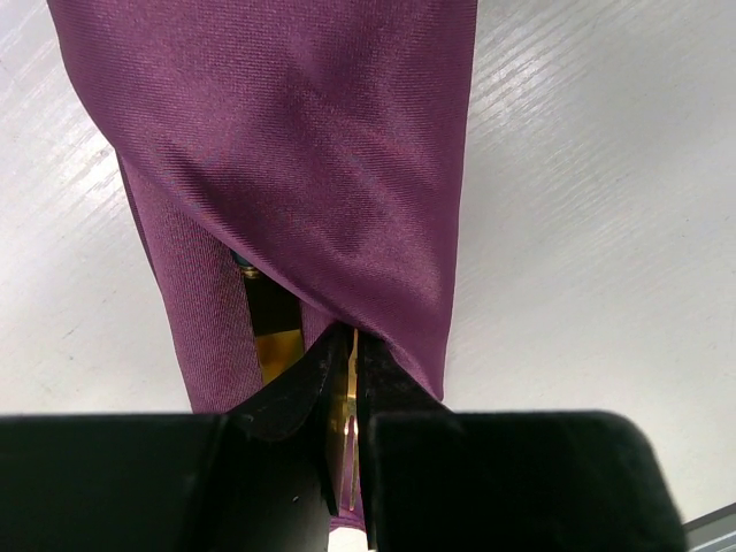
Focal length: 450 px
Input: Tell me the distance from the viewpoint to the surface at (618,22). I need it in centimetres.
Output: 11.2 centimetres
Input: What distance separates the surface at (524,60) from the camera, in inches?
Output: 4.5 inches
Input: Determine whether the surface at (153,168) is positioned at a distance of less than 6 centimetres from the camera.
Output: nope
